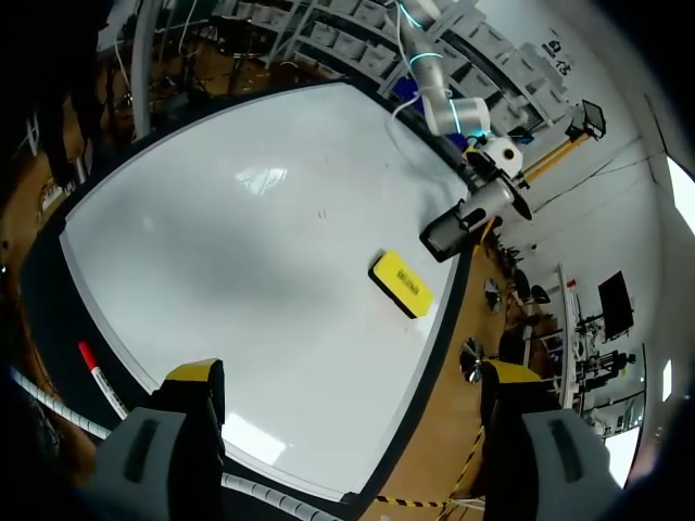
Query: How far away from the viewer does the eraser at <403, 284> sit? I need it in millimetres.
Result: 338
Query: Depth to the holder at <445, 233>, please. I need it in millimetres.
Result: 399
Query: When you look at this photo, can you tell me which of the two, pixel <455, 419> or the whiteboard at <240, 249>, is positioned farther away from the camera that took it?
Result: pixel <455, 419>
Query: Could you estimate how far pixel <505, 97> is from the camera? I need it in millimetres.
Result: 1110
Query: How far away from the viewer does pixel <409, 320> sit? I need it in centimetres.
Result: 35.1
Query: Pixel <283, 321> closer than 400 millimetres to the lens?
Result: yep
